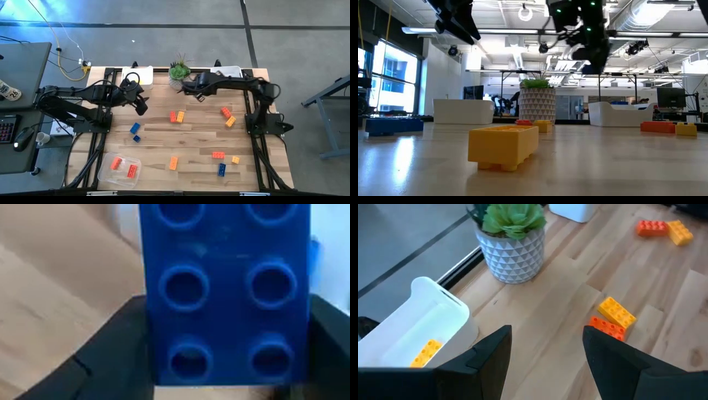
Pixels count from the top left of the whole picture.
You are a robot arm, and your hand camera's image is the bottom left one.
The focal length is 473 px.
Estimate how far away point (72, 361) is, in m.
0.073
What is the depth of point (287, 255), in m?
0.087
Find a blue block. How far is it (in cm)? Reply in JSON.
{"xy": [221, 219], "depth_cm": 8.6}
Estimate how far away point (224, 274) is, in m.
0.088
